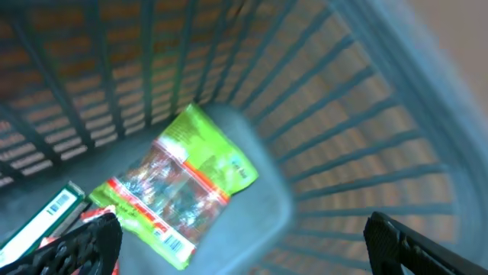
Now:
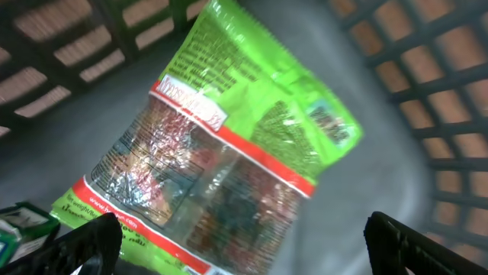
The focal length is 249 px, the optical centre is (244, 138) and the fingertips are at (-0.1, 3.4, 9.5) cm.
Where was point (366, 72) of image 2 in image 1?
[265, 146]
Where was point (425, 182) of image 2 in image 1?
[292, 208]
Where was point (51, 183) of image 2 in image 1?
[94, 179]
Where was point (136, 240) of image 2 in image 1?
[133, 213]
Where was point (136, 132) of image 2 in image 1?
[144, 159]
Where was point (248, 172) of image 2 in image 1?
[194, 185]
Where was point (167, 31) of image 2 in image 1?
[165, 117]
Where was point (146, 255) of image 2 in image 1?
[135, 223]
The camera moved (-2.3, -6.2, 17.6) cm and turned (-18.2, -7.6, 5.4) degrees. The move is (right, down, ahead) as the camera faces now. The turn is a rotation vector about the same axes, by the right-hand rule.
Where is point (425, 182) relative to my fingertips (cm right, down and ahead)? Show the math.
Match in image 1: (292, 208)
Lens distortion: small
Without the rotation = (292, 208) rotated by (18.2, 7.6, -5.4) degrees = (328, 122)
Shift in x = 328 - 425 = -97 px
Pixels from centre = 328 - 244 = 84 px
Depth = (focal length * move right - pixels from centre * move ahead) / shift = (249 * (-2.3) - 84 * 17.6) / (-97) = (-572.7 - 1478.4) / (-97) = -2051.1 / (-97) = 21.1 cm
Right of the camera ~ 15.5 cm
Down from the camera ~ 3.8 cm
From the fingertips = (right, down, depth) - fingertips = (15.5, 3.8, 21.1) - (-0.1, 3.4, 9.5) = (15.6, 0.4, 11.6) cm
Would the fingertips close on that exact spot? no
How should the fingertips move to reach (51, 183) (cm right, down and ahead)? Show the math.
Match in image 1: (94, 179)
Lens distortion: small
Without the rotation = (94, 179) rotated by (18.2, 7.6, -5.4) degrees = (138, 111)
Shift in x = 138 - 51 = 87 px
Pixels from centre = 138 - 244 = -106 px
Depth = (focal length * move right - pixels from centre * move ahead) / shift = (249 * (-2.3) - (-106) * 17.6) / 87 = (-572.7 - (-1865.6)) / 87 = 1292.9 / 87 = 14.9 cm
Right of the camera ~ -11.8 cm
Down from the camera ~ 2.8 cm
From the fingertips = (right, down, depth) - fingertips = (-11.8, 2.8, 14.9) - (-0.1, 3.4, 9.5) = (-11.7, -0.6, 5.4) cm
Would the fingertips close on that exact spot? no
